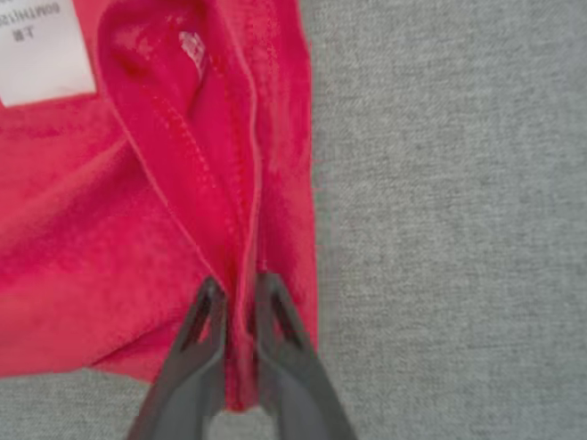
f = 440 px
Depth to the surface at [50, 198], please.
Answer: Looking through the camera, the surface at [50, 198] is about 0.121 meters away.
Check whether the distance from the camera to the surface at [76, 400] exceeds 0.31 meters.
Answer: No
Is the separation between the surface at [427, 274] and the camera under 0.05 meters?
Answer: No
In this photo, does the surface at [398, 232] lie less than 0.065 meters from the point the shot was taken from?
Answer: No
